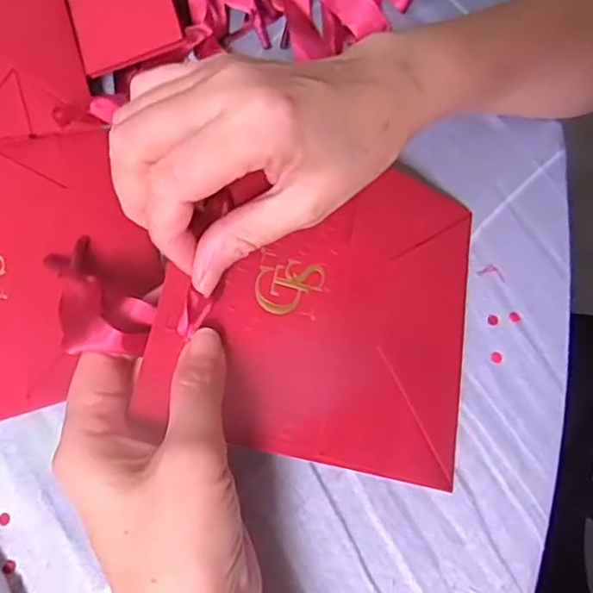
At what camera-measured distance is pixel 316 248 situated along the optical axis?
0.266m

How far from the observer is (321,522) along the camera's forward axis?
0.841ft

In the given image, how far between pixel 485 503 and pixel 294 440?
0.092 meters

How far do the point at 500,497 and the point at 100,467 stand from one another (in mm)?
169

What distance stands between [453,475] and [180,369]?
12.9cm

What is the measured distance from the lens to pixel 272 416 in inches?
9.38

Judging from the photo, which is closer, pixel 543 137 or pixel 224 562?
pixel 224 562

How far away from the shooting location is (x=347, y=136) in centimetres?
22.1

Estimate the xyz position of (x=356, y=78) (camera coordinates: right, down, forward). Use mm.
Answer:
(23, -85, 231)

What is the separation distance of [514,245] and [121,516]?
0.224m

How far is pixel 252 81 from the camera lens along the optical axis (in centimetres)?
20.4

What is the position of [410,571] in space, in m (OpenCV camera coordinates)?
(0.048, 0.115, 0.249)

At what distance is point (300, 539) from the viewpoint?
0.831 ft

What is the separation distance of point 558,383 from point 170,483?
0.185m

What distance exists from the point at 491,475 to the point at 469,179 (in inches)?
5.90

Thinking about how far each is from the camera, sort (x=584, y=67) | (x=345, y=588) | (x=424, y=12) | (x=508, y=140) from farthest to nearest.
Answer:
(x=424, y=12) > (x=508, y=140) > (x=584, y=67) > (x=345, y=588)

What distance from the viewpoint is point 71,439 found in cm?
20.4

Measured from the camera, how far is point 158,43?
1.037 feet

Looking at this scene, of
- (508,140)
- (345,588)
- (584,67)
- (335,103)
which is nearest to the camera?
(335,103)

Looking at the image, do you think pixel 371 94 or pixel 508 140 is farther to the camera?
pixel 508 140

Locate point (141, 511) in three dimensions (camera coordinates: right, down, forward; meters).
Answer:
(-0.049, 0.068, 0.188)

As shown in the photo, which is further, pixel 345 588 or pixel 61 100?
pixel 61 100

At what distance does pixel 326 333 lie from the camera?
0.254 m
